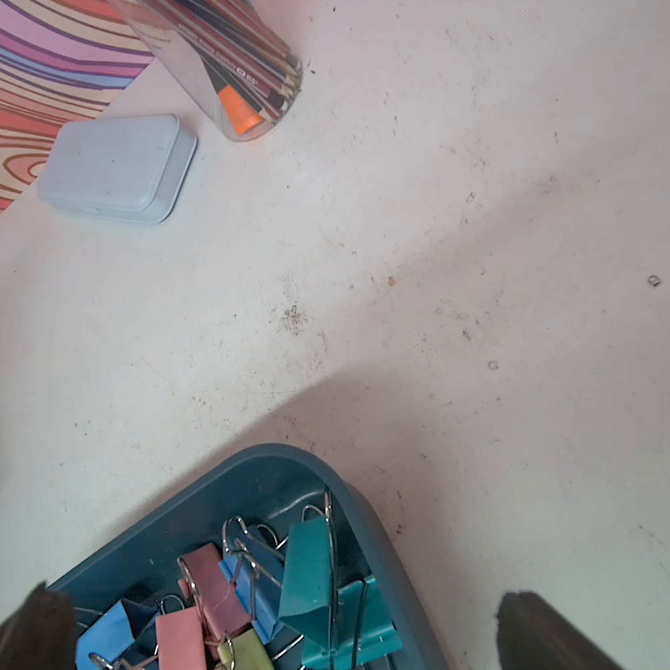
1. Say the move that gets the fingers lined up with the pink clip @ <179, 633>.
left by 6.9 cm, then down by 16.1 cm
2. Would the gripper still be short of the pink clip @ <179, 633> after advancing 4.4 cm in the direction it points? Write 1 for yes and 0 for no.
1
